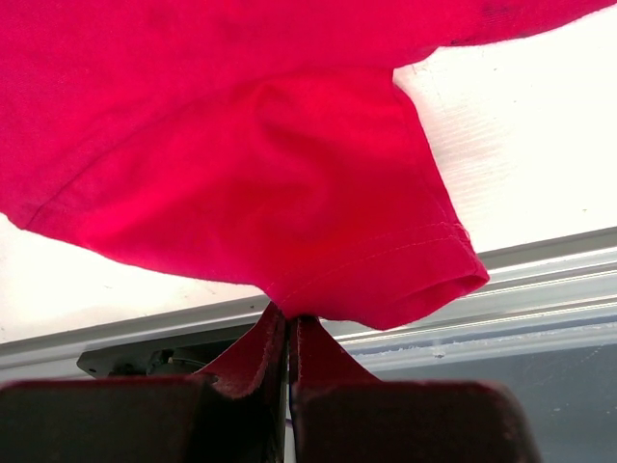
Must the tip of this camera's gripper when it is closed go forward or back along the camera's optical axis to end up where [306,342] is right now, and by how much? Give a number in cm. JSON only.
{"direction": "back", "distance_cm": 5.5}

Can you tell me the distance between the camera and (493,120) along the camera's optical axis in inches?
6.00

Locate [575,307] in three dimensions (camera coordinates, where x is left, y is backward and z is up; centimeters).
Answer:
(-15.4, -21.9, -4.3)

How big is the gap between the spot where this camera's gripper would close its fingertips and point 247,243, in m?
0.031

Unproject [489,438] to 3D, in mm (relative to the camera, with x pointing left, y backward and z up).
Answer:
(-14, -30, -17)

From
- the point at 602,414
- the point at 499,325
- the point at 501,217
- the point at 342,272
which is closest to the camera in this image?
the point at 342,272

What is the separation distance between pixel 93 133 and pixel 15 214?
0.080 metres

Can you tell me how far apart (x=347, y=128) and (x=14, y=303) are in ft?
0.932

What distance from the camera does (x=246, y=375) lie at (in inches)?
2.84

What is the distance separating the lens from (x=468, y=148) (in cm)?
16.2

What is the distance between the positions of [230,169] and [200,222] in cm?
3.2

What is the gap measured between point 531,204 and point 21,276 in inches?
12.39

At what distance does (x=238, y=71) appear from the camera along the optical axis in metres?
0.144

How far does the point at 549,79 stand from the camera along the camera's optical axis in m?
0.140

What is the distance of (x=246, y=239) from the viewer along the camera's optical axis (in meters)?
0.161

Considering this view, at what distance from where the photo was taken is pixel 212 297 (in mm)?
250

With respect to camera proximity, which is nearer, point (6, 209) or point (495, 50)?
point (495, 50)

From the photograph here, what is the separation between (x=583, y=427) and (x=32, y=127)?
44.2cm

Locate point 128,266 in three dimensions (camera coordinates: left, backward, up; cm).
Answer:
(11.7, -23.4, -2.0)

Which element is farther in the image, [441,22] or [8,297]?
[8,297]

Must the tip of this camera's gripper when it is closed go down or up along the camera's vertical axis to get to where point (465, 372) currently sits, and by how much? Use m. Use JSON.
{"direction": "down", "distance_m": 0.077}

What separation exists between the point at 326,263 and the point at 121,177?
11.7 centimetres

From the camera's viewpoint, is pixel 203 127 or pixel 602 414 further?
pixel 602 414

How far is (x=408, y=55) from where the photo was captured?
0.440ft

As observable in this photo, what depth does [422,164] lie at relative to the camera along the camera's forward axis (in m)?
0.148

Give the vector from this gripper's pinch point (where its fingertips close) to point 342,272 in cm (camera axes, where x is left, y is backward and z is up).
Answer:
(-1.7, 2.4, 1.2)

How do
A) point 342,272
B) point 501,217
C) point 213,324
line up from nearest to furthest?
point 342,272
point 501,217
point 213,324
